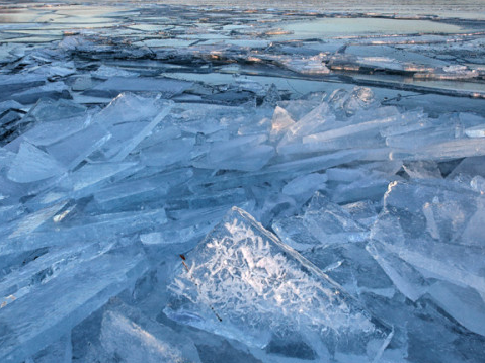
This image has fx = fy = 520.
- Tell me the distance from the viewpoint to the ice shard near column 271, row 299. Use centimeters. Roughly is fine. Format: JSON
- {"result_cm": 108}
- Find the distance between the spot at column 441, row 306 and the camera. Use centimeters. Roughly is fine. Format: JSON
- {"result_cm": 119}
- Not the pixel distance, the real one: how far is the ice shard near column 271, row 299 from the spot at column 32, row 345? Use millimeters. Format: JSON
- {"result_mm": 501}
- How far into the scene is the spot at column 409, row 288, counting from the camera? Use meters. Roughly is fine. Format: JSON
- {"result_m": 1.18}
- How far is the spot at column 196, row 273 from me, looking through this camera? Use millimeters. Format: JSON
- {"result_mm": 1156}
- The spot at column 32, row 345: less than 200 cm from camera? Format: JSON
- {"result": true}
